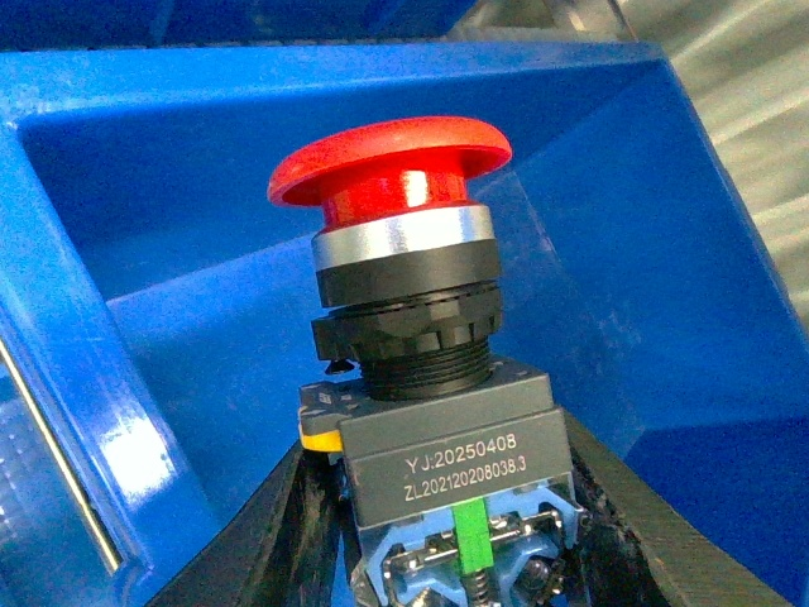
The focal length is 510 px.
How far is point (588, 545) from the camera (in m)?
0.076
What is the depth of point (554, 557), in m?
0.080
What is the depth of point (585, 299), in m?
0.491
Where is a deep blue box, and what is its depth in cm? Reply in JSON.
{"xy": [158, 291], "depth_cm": 28.7}
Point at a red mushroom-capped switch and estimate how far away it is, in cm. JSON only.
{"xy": [408, 165], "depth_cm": 7.7}
